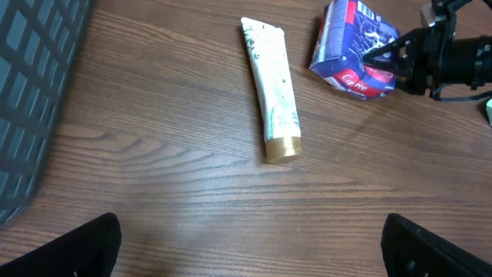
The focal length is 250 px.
Question: Left of the end effector or right of it, where's the tube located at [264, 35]?
A. right
B. left
Answer: A

Question: how far is the tube in front of gripper along the direction its pointing
A. 20 cm
B. 8 cm
C. 13 cm
D. 32 cm
Answer: D

Question: I want to point straight at the tube. In my camera view, up or down?
A. down
B. up
Answer: B

